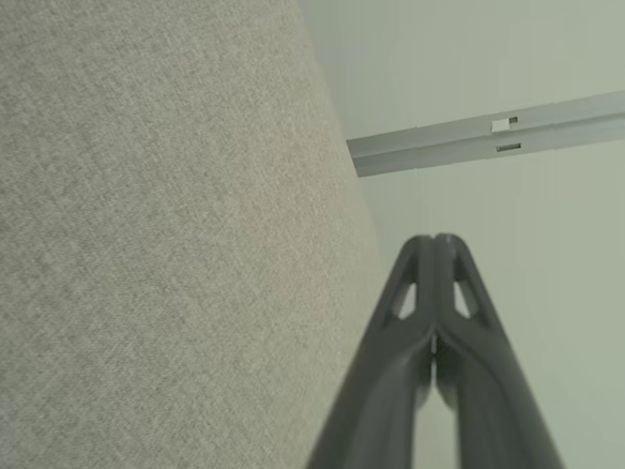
Between pixel (302, 405) and pixel (177, 31), the nearer to the camera turns out to be pixel (177, 31).
The depth of pixel (9, 65) is 16.0 cm.
Seen from the camera, pixel (235, 82) lies further off than pixel (181, 44) by about 3.7 cm.
The real-world distance between pixel (181, 44) and pixel (302, 405) is approximately 18.5 cm.
Measured from the camera, pixel (140, 104) is 20.5 cm away.
The range from the camera to pixel (113, 382) is 18.1 cm.
The straight-line distance between pixel (113, 382) and pixel (140, 104) is 9.8 cm.
From pixel (177, 31) to pixel (9, 65) it is 8.6 cm.
